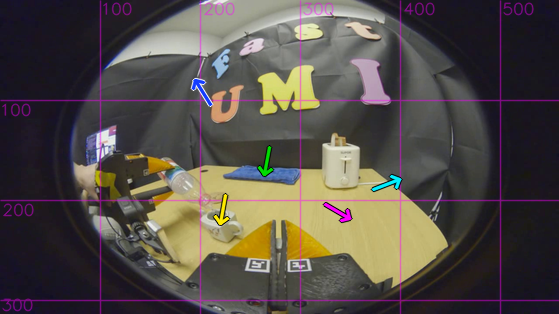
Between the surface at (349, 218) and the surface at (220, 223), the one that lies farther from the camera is the surface at (349, 218).
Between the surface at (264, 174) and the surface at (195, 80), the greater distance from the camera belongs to the surface at (195, 80).
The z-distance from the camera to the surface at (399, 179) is 50.8 cm.
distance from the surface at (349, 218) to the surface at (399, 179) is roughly 49.3 cm
